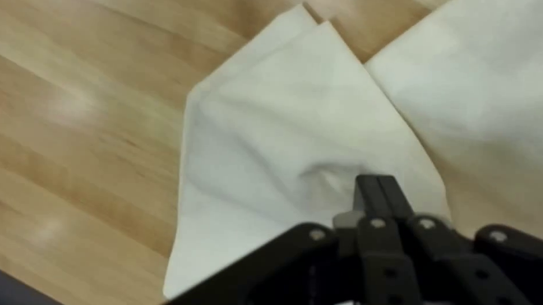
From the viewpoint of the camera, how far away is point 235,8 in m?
0.216

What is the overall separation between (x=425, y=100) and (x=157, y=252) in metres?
0.200

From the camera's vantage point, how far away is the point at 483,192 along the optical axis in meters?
0.200

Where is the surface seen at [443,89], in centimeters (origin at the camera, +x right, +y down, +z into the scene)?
(7.8, -2.9, 18.8)

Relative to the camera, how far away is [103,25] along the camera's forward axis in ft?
0.787

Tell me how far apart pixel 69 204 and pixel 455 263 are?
26.9cm

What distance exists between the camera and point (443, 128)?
0.193m

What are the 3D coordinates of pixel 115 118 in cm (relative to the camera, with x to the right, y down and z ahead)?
(-9.2, -2.0, 26.0)

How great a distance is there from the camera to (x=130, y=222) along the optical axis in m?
0.288

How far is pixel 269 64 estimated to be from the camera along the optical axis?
0.211 metres

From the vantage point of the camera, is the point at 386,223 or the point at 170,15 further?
the point at 170,15

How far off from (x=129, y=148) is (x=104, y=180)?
32 millimetres

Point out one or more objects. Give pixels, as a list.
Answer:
- cloth (279, 125)

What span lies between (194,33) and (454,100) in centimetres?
13.5

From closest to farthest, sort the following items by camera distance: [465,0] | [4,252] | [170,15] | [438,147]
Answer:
[465,0] → [438,147] → [170,15] → [4,252]

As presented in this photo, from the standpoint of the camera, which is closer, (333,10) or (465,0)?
(465,0)

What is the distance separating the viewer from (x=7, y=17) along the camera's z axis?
0.255 metres

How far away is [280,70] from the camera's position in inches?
8.23
